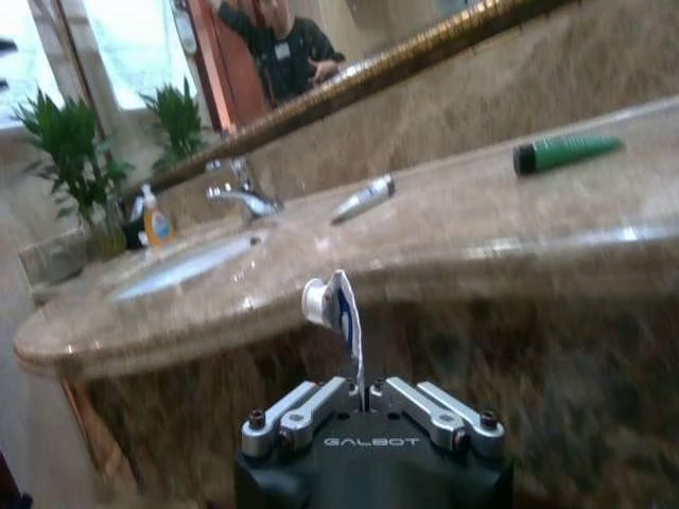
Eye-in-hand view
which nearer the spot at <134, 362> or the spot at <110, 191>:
spot at <134, 362>
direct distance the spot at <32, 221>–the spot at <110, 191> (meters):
0.340
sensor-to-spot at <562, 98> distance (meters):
0.520
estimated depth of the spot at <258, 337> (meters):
0.364
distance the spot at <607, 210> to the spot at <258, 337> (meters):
0.316
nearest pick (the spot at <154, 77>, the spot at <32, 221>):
spot at <32, 221>
